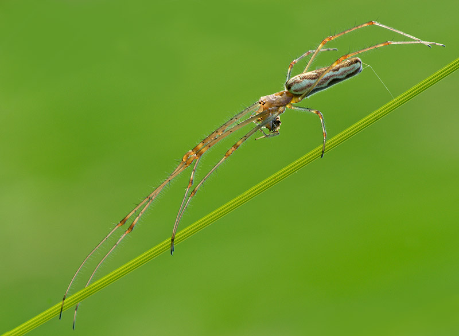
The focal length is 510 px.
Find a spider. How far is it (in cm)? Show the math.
Position in the image: (263, 118)
Endpoints: (59, 316), (389, 27)
Size in the image = sqrt((389 - 59)^2 + (316 - 27)^2) = 439 px
True size: about 3.9 cm
Depth = focal length * true size / size in the image = 510 * 3.9 / 439 = 4.5 cm
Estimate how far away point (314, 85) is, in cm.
4.5
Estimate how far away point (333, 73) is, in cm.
4.5
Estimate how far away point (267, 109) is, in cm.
4.7
